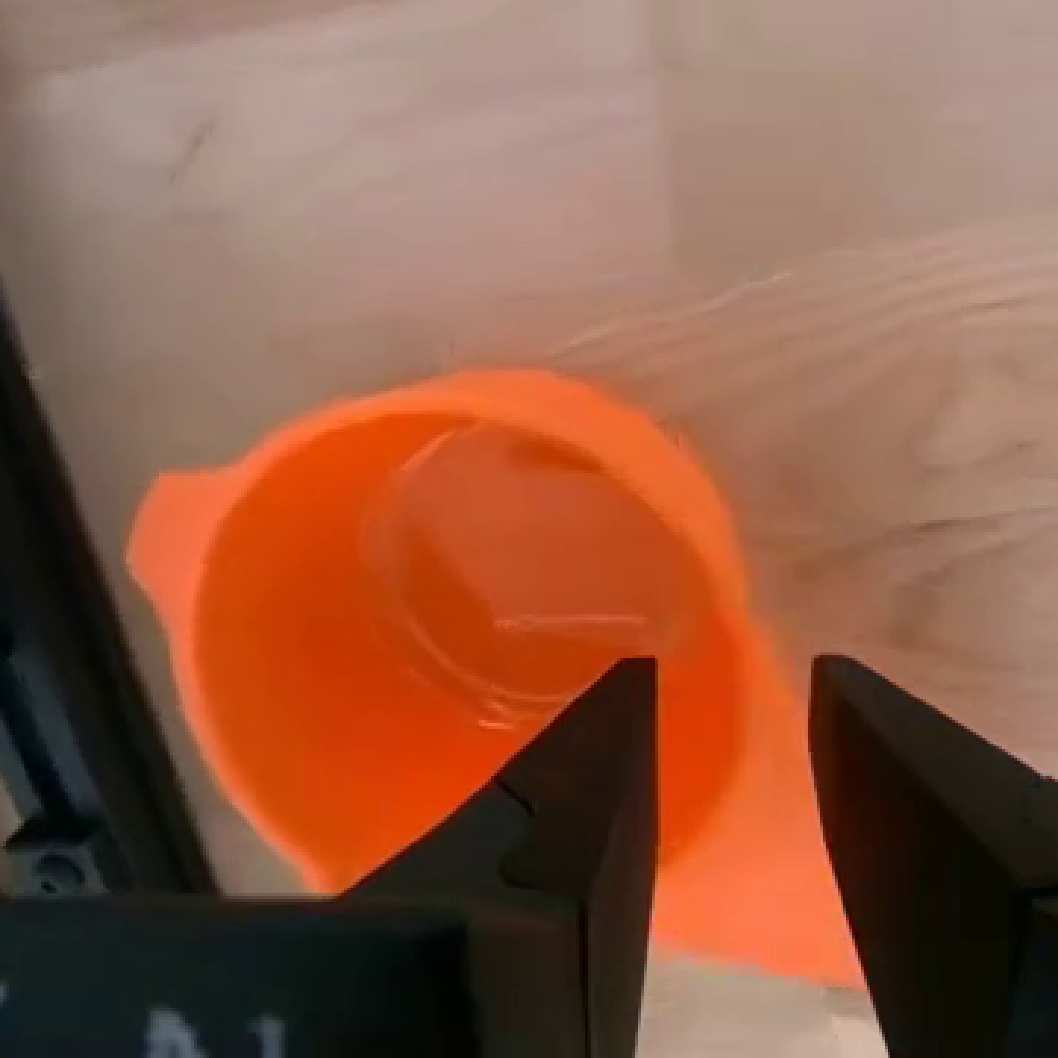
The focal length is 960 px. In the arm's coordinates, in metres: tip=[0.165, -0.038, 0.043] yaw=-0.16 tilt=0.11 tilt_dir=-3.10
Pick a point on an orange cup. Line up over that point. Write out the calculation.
Orange cup: pixel (465, 542)
Where the gripper would land: (735, 533)
Gap right in the picture ~ -0.046 m
Gap up in the picture ~ -0.002 m
Picture right, in the arm's axes = (cos(yaw), sin(yaw)) = (cos(-0.16), sin(-0.16)) = (0.987, -0.159)
Picture up, in the arm's axes = (-sin(yaw), cos(yaw)) = (0.159, 0.987)
Move = gap right * picture right + gap up * picture up = -0.046 * (0.987, -0.159) + (-0.002) * (0.159, 0.987) = (-0.046, 0.005) m
Target = tip + move = (0.165, -0.038) + (-0.046, 0.005) = (0.119, -0.033) m
Distance to move = sqrt((-0.046)**2 + 0.005**2) = 0.046 m
Lined up to begin with (within 0.02 m)? 0.046 >= 0.02, so no
